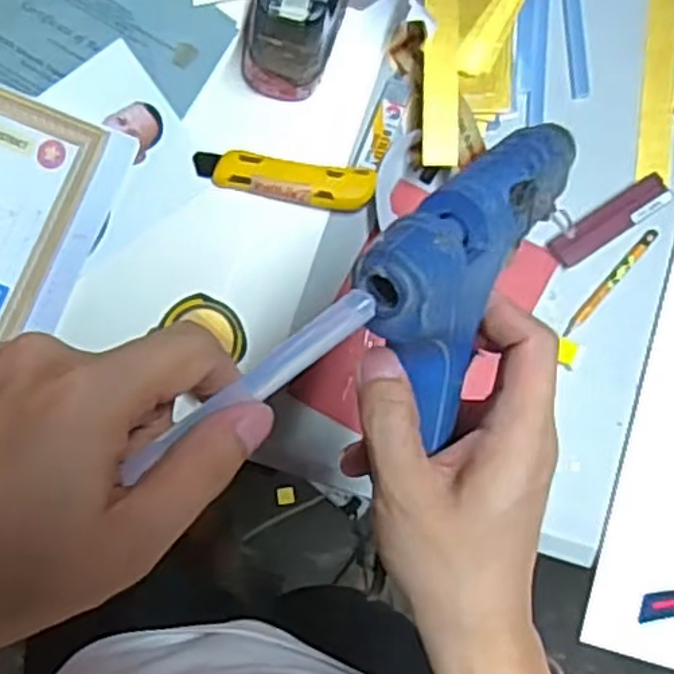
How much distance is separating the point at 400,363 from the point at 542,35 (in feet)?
1.50

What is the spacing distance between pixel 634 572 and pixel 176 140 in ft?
1.59

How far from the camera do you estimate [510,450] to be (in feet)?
1.02

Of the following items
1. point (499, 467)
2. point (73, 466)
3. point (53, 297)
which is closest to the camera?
point (73, 466)

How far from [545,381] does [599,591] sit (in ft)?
1.24

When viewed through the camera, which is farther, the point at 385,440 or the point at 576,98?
the point at 576,98

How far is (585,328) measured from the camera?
0.66 metres

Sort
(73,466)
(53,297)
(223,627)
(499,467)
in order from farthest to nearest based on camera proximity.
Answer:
1. (53,297)
2. (223,627)
3. (499,467)
4. (73,466)

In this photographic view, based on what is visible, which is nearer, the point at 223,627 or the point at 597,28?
the point at 223,627

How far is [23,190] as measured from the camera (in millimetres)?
648

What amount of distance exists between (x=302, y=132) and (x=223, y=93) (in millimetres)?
72

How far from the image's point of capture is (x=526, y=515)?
12.46 inches

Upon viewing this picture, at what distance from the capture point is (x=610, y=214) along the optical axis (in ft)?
2.17

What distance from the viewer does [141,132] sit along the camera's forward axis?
0.66m

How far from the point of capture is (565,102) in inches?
26.60

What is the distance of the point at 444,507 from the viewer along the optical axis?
0.31m

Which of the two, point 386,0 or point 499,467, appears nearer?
point 499,467

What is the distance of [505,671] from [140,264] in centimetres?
44.5

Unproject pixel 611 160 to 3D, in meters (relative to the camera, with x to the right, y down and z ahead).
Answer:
(0.209, -0.136, 0.668)

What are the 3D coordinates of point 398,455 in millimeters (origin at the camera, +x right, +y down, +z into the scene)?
(22, 44, 310)

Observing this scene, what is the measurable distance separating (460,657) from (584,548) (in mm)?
360

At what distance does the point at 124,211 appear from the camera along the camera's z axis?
0.65 metres

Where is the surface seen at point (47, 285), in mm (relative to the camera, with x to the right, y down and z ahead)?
(-237, -42, 642)
